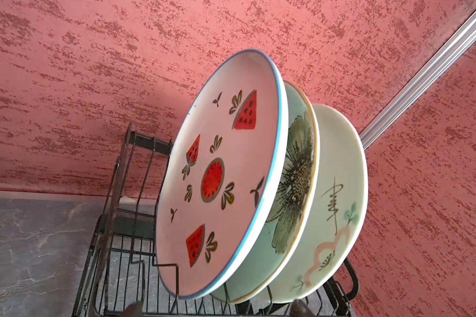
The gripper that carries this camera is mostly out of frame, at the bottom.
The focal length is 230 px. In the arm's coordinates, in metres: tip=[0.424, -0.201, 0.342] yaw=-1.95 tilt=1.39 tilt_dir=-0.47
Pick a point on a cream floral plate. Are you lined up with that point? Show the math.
Cream floral plate: at (276, 244)
Where the gripper would land if lowered vertically: below the picture
Gap right in the picture ≈ 0.056 m
Gap up in the picture ≈ 0.062 m
Picture right, in the arm's axes = (cos(yaw), sin(yaw)) = (cos(-1.95), sin(-1.95)) = (-0.370, -0.929)
Picture up, in the arm's axes = (-sin(yaw), cos(yaw)) = (0.929, -0.370)
Move = gap right × picture right + gap up × picture up = 0.056 × (-0.370, -0.929) + 0.062 × (0.929, -0.370) = (0.037, -0.075) m
Target = tip + move = (0.424, -0.201) + (0.037, -0.075) = (0.461, -0.276) m
Distance to move = √(0.037² + (-0.075)²) = 0.084 m
Lined up (within 0.02 m)? 0.084 ≥ 0.02, so no
